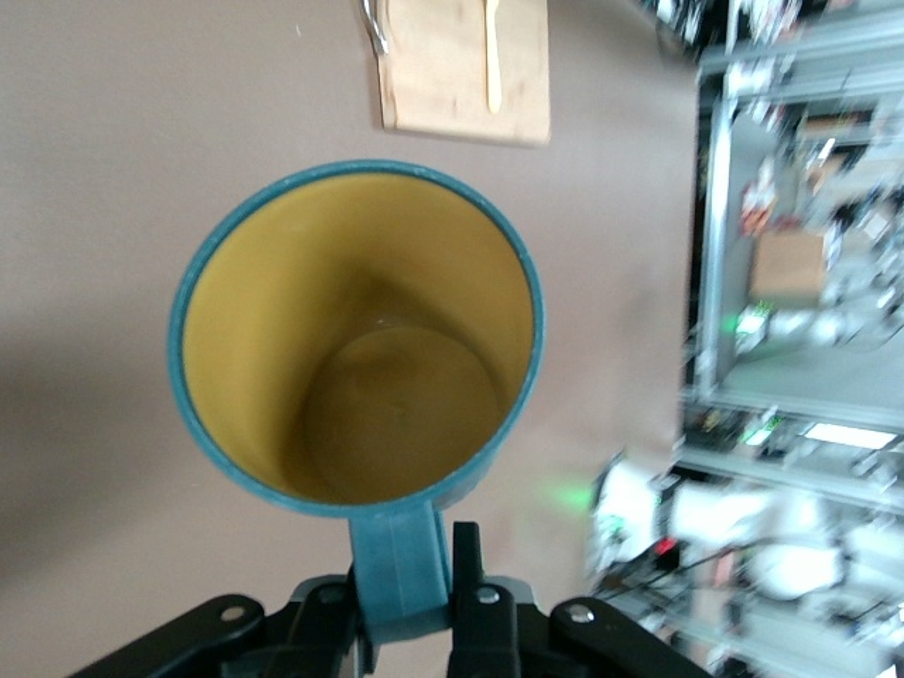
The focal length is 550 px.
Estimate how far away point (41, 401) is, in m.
0.310
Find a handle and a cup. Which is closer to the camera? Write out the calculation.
Handle: at (400, 554), depth ≈ 12.2 cm
Cup: at (356, 324), depth ≈ 20.0 cm
Depths: 12.2 < 20.0
Closer to the camera: handle
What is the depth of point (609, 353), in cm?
113.8
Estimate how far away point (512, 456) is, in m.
0.809
